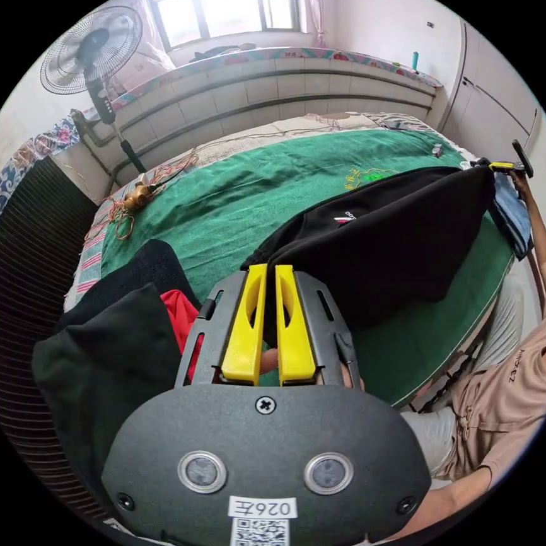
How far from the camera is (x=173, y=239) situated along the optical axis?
443mm

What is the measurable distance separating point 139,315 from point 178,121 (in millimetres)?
1416

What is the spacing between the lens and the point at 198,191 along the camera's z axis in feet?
1.532

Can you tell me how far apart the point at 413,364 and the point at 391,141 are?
0.808 m

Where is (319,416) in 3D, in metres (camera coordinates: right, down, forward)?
(0.015, 0.045, 0.044)

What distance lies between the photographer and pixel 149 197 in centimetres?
47.6

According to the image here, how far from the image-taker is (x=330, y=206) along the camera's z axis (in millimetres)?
400

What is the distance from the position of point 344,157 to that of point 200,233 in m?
0.514

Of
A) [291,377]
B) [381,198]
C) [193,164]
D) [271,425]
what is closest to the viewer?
[271,425]

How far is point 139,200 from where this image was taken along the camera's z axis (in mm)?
440

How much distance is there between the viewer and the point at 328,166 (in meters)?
0.480

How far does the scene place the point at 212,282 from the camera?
1.225 ft

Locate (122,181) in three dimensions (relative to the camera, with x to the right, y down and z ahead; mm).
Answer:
(-1220, -732, 1004)

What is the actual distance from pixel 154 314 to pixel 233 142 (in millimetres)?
726

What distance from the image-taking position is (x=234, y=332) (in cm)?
7.7

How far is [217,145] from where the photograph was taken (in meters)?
0.599

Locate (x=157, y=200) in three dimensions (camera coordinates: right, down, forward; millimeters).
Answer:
(-375, -236, 477)

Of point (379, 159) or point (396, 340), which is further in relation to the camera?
point (379, 159)

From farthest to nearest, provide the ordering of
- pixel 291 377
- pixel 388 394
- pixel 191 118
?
pixel 191 118, pixel 388 394, pixel 291 377

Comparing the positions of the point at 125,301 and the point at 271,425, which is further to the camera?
the point at 125,301

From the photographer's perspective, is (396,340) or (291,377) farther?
(396,340)

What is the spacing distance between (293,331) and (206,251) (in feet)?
1.223

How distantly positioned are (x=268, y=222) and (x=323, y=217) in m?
0.129
